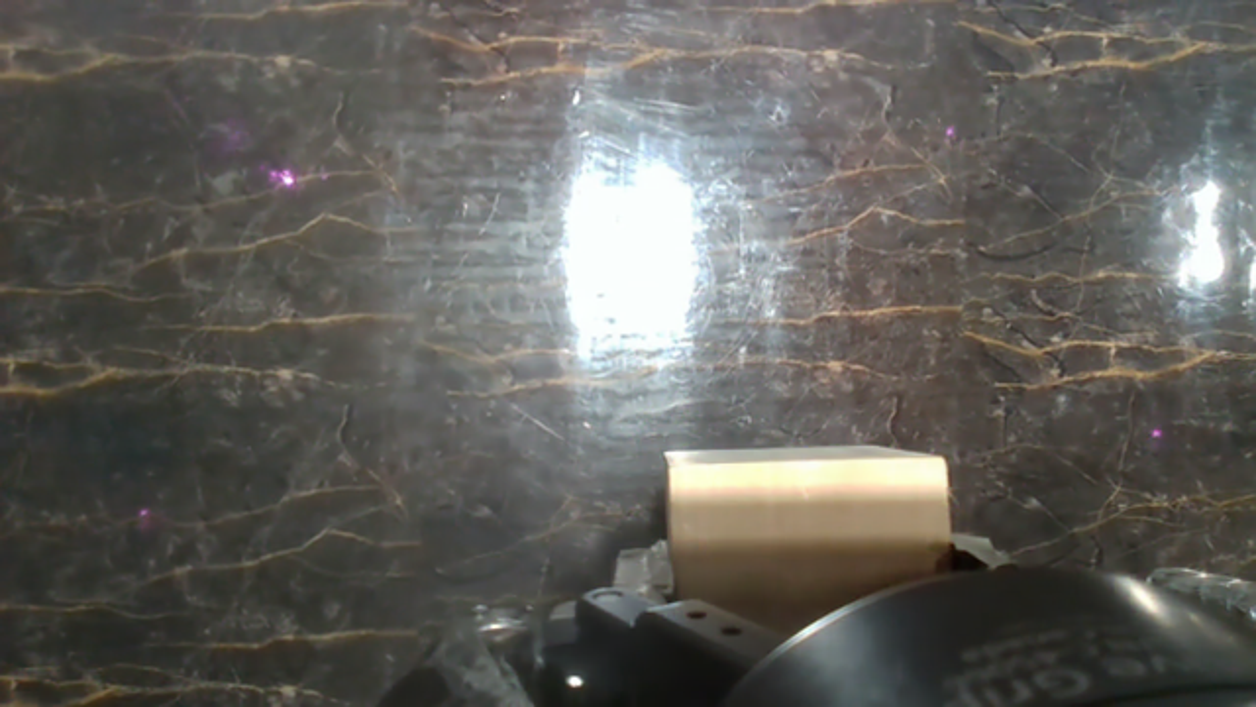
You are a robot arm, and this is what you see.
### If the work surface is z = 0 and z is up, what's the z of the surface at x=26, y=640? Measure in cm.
0.0 cm

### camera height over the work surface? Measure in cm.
42.0 cm

